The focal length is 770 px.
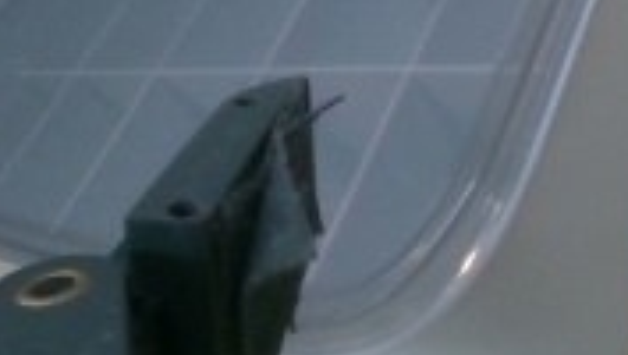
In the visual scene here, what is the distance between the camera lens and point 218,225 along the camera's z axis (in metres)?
0.07

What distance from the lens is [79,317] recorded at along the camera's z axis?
0.228 feet

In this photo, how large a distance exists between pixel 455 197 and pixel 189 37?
17.1cm

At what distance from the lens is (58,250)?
0.782 feet

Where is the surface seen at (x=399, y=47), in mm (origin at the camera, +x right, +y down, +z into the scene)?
(23, -35, 208)

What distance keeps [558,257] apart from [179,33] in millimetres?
182

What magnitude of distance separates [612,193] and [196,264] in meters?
0.12

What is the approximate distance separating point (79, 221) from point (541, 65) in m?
0.16

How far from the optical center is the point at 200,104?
253 mm

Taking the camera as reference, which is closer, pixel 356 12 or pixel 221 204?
pixel 221 204

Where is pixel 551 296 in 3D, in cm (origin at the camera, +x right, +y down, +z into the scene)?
(4.8, 2.4, 15.4)

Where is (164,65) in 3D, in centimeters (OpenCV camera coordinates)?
(-5.1, -4.0, 28.2)

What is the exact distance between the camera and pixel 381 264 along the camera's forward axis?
0.14 m

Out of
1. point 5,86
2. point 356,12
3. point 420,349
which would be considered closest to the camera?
point 420,349

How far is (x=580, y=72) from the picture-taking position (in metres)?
0.14

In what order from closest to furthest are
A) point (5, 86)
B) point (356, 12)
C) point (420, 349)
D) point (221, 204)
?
1. point (221, 204)
2. point (420, 349)
3. point (356, 12)
4. point (5, 86)

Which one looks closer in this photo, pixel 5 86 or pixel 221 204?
pixel 221 204

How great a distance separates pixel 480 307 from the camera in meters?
0.14

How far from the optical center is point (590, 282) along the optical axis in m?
0.16

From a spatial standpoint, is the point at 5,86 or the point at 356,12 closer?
the point at 356,12

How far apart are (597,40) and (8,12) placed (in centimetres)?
30.9

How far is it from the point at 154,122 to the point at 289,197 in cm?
18.5

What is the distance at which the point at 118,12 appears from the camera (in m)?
0.33
